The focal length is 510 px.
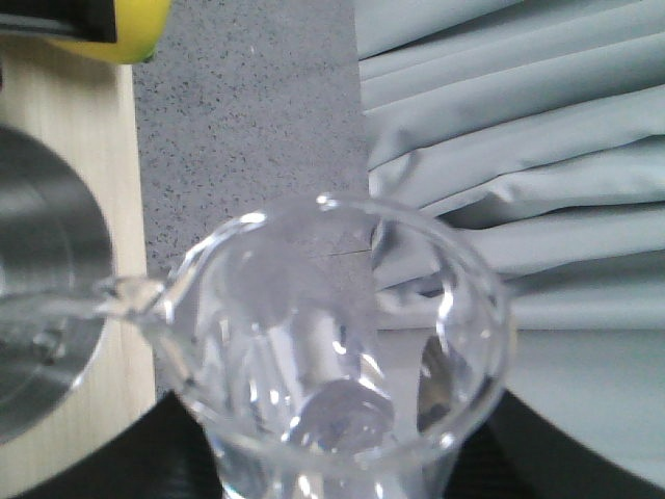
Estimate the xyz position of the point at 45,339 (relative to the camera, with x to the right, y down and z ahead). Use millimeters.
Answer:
(-49, 17, 86)

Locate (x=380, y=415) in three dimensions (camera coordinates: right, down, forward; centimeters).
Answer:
(0.8, 3.4, 9.7)

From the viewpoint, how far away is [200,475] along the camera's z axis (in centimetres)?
6.8

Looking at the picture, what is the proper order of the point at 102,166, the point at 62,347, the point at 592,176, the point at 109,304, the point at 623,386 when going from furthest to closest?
the point at 623,386, the point at 592,176, the point at 102,166, the point at 109,304, the point at 62,347

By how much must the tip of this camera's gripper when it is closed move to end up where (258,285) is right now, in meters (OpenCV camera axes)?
(-0.020, -0.020, 0.006)

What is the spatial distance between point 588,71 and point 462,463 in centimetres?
44.7

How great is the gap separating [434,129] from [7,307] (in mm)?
470

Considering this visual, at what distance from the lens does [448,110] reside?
499 mm

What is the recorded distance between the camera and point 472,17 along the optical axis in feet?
1.640

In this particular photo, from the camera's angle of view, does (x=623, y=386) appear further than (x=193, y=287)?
Yes

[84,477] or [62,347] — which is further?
[62,347]

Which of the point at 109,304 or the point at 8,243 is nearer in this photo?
the point at 8,243

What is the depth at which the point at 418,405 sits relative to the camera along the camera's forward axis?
10.5 centimetres

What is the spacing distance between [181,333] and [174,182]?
20.3cm

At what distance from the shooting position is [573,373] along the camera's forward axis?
47.6cm

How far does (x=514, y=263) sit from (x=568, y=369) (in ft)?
0.378

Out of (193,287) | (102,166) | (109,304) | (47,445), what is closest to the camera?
(193,287)

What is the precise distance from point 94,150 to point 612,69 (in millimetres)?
409

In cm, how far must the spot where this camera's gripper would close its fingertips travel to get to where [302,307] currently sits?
2.3

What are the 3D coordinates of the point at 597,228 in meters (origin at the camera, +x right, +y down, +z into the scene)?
(0.222, -0.009, 0.434)

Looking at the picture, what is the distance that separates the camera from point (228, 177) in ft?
1.092

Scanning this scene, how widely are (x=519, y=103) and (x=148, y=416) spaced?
46.6cm

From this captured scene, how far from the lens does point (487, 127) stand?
0.504m

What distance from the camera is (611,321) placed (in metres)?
0.437

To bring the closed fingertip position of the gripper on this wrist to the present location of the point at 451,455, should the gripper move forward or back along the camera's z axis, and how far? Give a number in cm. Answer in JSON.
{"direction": "back", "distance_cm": 3.5}

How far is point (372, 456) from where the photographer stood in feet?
0.221

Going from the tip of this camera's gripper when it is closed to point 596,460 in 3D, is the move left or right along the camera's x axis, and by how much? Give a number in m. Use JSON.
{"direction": "right", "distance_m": 0.034}
